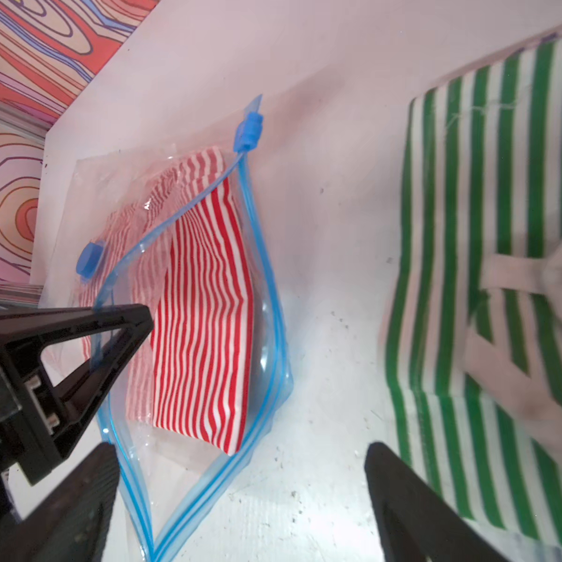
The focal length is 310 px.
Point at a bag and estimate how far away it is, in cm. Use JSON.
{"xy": [222, 393], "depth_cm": 22.7}
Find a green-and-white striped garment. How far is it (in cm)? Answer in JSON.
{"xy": [522, 131], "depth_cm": 12.5}
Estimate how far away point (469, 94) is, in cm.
13.6
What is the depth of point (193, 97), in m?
0.333
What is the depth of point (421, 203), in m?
0.153
